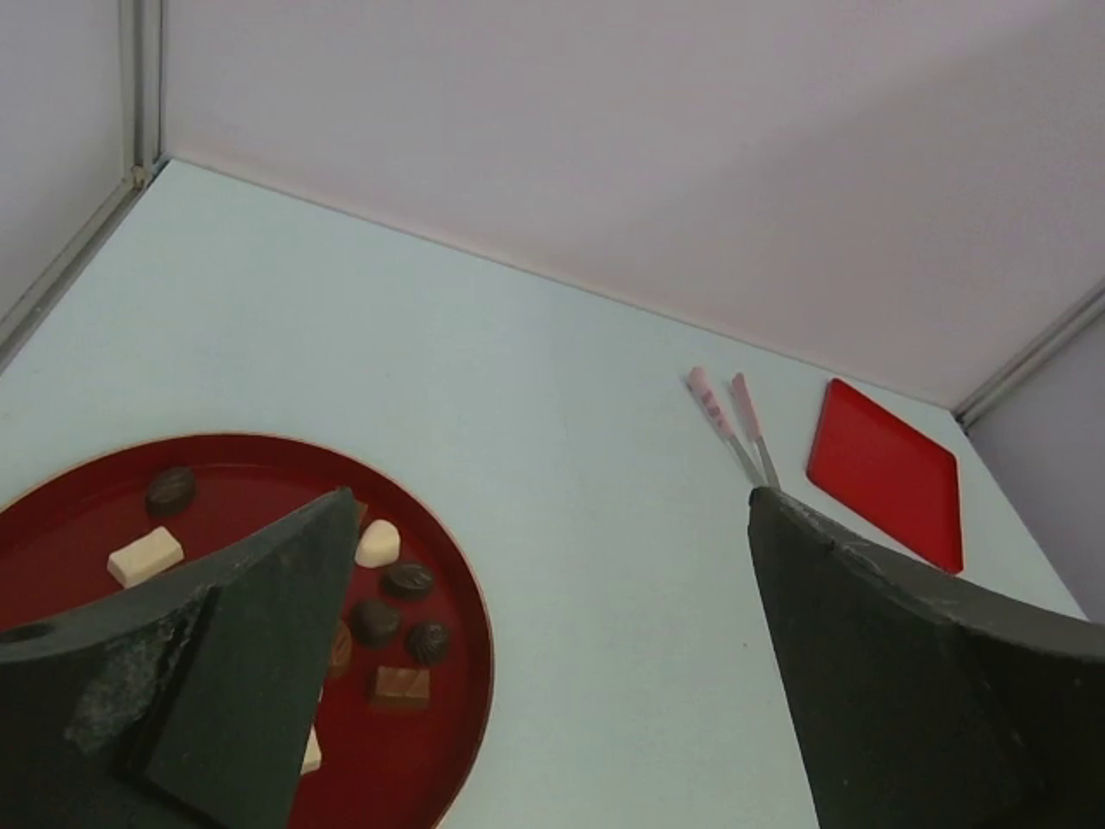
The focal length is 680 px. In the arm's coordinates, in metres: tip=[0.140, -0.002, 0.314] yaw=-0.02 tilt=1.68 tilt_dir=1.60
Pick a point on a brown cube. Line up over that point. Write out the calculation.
Brown cube: at (397, 686)
Going straight down, the gripper lands: below the picture
Error right in the picture ≈ 0.016 m
Error up in the picture ≈ 0.084 m
Picture right, in the arm's axes = (cos(yaw), sin(yaw)) = (cos(-0.02), sin(-0.02)) = (1.000, -0.020)
Picture up, in the arm's axes = (-sin(yaw), cos(yaw)) = (0.020, 1.000)
Move = error right * picture right + error up * picture up = 0.016 * (1.000, -0.020) + 0.084 * (0.020, 1.000) = (0.018, 0.084) m
Target = tip + move = (0.140, -0.002) + (0.018, 0.084) = (0.158, 0.082) m
Distance to move = sqrt(0.018^2 + 0.084^2) = 0.086 m
Lined up before the move (within 0.02 m)? 0.086 >= 0.02, so no
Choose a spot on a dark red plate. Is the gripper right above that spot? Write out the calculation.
Dark red plate: at (397, 767)
Going straight down, the gripper lands: below the picture
Error right in the picture ≈ 0.026 m
Error up in the picture ≈ 0.045 m
Picture right, in the arm's axes = (cos(yaw), sin(yaw)) = (cos(-0.02), sin(-0.02)) = (1.000, -0.020)
Picture up, in the arm's axes = (-sin(yaw), cos(yaw)) = (0.020, 1.000)
Move = error right * picture right + error up * picture up = 0.026 * (1.000, -0.020) + 0.045 * (0.020, 1.000) = (0.027, 0.044) m
Target = tip + move = (0.140, -0.002) + (0.027, 0.044) = (0.167, 0.042) m
Distance to move = sqrt(0.027^2 + 0.044^2) = 0.052 m
Lined up (within 0.02 m)? 0.052 >= 0.02, so no
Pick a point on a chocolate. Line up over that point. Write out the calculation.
Chocolate: at (427, 639)
Going straight down, the gripper lands: below the picture
Error right in the picture ≈ 0.030 m
Error up in the picture ≈ 0.118 m
Picture right, in the arm's axes = (cos(yaw), sin(yaw)) = (cos(-0.02), sin(-0.02)) = (1.000, -0.020)
Picture up, in the arm's axes = (-sin(yaw), cos(yaw)) = (0.020, 1.000)
Move = error right * picture right + error up * picture up = 0.030 * (1.000, -0.020) + 0.118 * (0.020, 1.000) = (0.032, 0.117) m
Target = tip + move = (0.140, -0.002) + (0.032, 0.117) = (0.172, 0.115) m
Distance to move = sqrt(0.032^2 + 0.117^2) = 0.121 m
Lined up before the move (within 0.02 m)? 0.121 >= 0.02, so no
